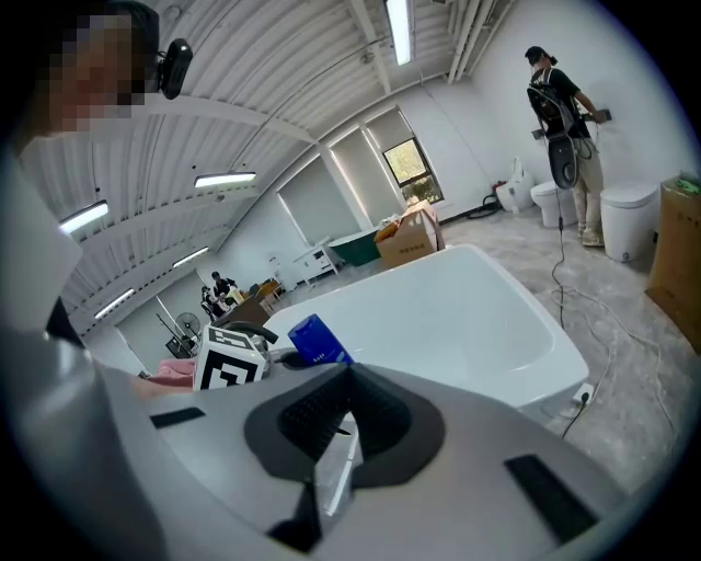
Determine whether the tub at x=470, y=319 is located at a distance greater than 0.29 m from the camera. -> Yes.
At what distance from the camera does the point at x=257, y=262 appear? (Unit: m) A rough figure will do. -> 4.9
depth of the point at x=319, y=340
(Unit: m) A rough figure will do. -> 0.2
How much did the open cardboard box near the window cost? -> The photo doesn't show what the box cost, so I can't tell.
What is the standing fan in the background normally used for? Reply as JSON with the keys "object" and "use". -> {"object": "standing fan", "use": "moving air to cool people or a room"}
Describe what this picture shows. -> A wide fisheye view from a gripper shows a large room with a white bathtub, toilets along the wall, cardboard boxes, and a few people, one of them wearing a backpack-like device.
